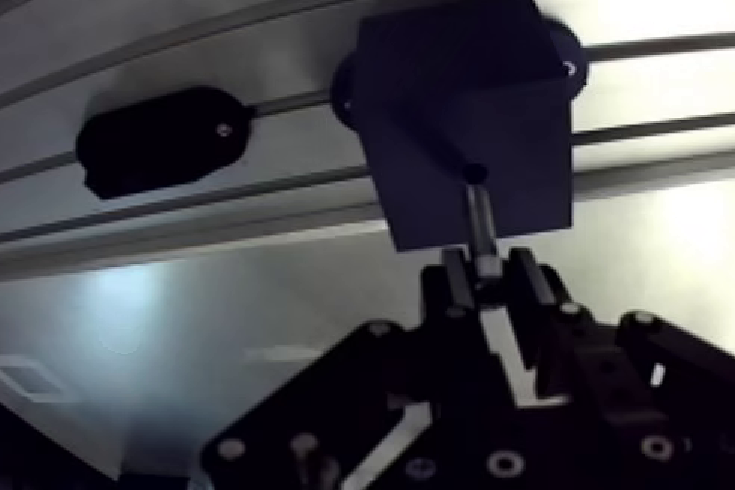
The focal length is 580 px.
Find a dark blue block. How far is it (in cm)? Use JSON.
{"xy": [460, 115], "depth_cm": 19.2}
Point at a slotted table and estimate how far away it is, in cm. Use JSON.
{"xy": [280, 318], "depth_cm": 38.8}
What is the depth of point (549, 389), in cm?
13.4
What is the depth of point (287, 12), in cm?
24.1
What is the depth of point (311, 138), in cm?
28.8
